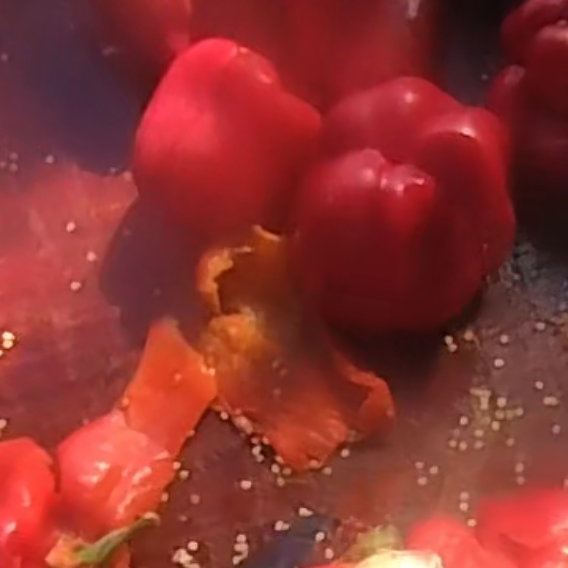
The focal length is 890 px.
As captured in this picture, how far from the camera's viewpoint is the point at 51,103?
1.804ft

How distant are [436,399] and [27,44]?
315mm

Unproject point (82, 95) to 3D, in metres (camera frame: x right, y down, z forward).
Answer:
(-0.114, -0.106, 0.570)

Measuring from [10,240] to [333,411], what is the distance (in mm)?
189

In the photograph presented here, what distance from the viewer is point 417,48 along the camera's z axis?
0.426 meters

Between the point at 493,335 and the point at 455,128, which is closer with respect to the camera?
the point at 455,128

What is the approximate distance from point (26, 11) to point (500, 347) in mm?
334

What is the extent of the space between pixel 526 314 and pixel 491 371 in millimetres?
33

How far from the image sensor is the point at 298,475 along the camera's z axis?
1.253ft

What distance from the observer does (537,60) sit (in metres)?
0.396

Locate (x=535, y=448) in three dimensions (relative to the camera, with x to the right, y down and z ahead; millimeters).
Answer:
(109, 71, 370)

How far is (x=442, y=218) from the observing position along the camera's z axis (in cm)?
35.7

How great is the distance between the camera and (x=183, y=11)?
45.2 centimetres

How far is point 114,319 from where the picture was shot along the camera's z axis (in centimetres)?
44.1

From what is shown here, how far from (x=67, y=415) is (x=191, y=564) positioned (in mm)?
93

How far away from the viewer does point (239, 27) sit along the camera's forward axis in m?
0.452

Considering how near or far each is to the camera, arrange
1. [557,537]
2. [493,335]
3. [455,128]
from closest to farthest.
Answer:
[557,537] → [455,128] → [493,335]

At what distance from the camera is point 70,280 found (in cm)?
45.5

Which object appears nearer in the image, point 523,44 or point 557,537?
point 557,537

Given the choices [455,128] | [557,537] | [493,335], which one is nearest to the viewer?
[557,537]

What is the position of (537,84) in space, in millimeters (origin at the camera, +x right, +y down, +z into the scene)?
(112, -87, 397)

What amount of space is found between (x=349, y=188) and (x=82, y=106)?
26.1cm
